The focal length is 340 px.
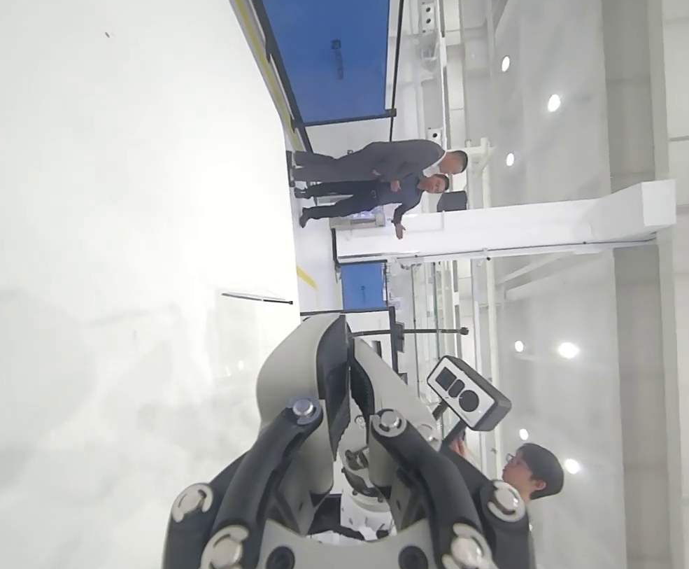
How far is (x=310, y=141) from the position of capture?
348.3 cm

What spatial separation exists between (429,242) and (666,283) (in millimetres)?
1701

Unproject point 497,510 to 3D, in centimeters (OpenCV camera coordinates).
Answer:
(3.3, 4.8, 6.3)

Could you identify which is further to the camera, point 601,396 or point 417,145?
point 601,396

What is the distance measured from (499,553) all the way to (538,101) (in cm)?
425.4

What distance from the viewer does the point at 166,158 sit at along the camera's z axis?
0.266 meters

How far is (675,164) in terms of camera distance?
2215 mm

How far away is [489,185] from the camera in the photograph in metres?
4.112

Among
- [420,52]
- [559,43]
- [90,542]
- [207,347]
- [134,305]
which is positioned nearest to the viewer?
[90,542]

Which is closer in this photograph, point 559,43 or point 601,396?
point 601,396

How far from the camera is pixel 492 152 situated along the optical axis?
407.2cm

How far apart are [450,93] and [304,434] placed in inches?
192.58

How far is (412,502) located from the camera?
7.2 cm

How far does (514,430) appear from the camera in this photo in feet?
12.035

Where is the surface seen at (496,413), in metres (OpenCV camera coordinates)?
(0.120, 0.101, 0.242)

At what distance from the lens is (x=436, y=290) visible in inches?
162.21

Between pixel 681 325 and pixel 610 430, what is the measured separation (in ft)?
3.442

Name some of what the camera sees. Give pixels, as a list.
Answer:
- tie (255, 298)
